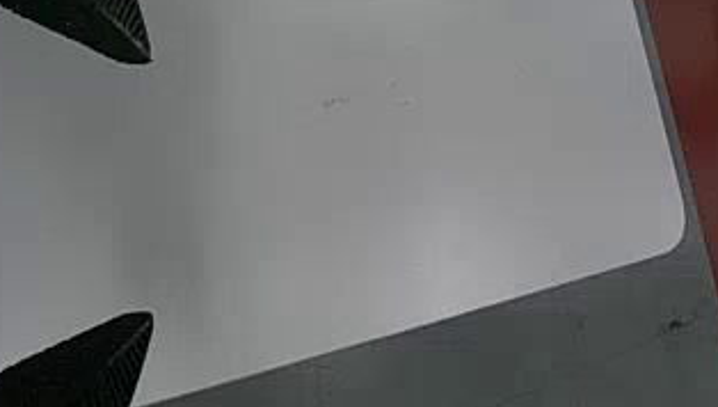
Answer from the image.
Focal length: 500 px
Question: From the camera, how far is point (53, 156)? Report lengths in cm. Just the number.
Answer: 22

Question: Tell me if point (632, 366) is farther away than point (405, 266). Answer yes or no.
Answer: Yes

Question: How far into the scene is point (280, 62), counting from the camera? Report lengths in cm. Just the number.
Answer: 28

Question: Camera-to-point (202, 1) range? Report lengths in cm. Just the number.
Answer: 26

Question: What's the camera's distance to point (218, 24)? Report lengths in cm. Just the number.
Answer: 27

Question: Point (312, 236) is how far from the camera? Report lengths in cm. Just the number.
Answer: 28

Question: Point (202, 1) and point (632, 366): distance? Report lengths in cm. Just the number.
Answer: 175

